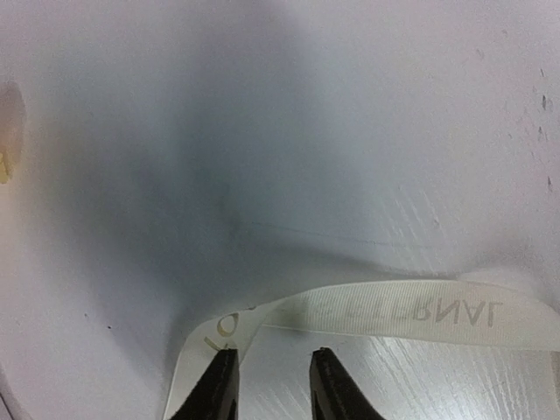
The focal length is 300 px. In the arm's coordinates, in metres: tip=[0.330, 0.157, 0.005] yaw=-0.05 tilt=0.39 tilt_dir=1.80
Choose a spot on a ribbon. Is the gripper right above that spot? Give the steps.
Ribbon: pixel (394, 317)
Where the gripper would land: (282, 346)
Gap right in the image ≈ 0.041 m
Gap up in the image ≈ 0.012 m
Image right, in the arm's axes = (cos(yaw), sin(yaw)) = (cos(-0.05), sin(-0.05)) = (0.999, -0.050)
Image up, in the arm's axes = (-sin(yaw), cos(yaw)) = (0.050, 0.999)
Move = gap right · image right + gap up · image up = 0.041 · (0.999, -0.050) + 0.012 · (0.050, 0.999) = (0.042, 0.010) m
Target = tip + move = (0.330, 0.157) + (0.042, 0.010) = (0.372, 0.167) m
Length of the move = √(0.042² + 0.010²) = 0.043 m
Lined up (within 0.02 m)? 0.043 ≥ 0.02, so no
